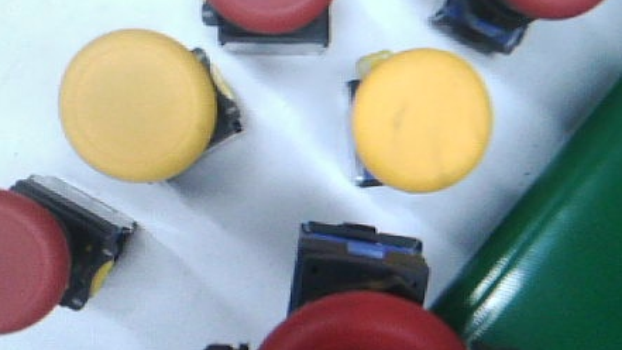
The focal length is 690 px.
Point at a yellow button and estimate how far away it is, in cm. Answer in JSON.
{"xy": [138, 95], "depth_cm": 17.5}
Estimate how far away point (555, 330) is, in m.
0.199
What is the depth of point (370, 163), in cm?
18.6
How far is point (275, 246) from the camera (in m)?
0.259
